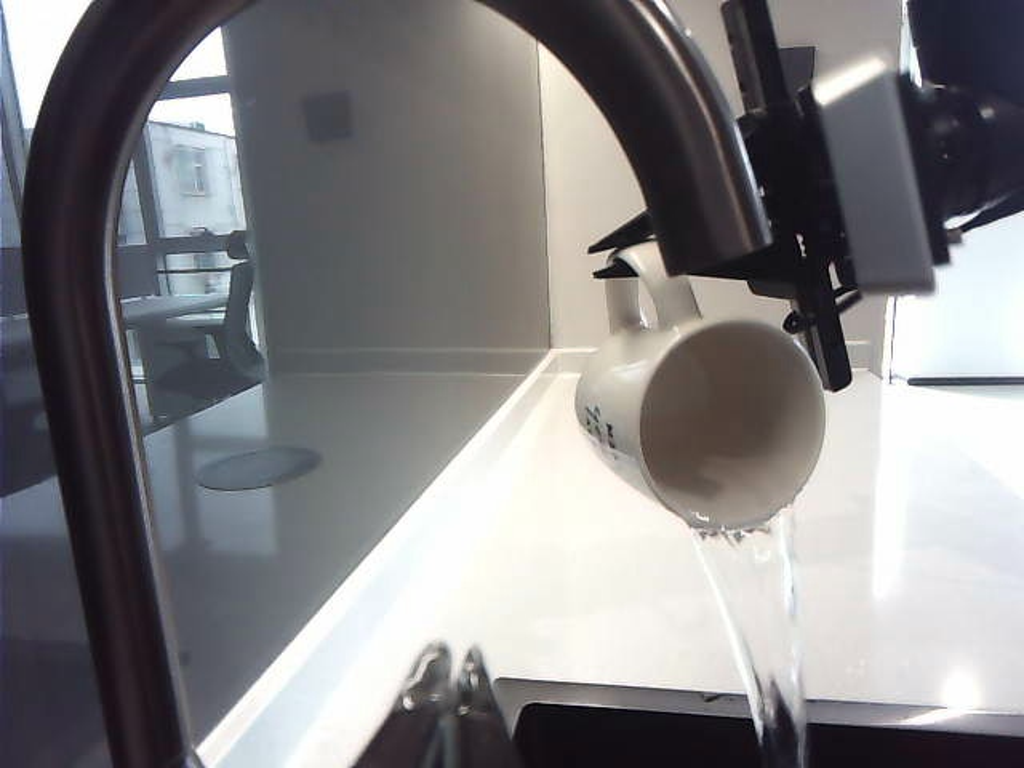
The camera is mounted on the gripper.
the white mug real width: 11 cm
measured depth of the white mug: 33 cm
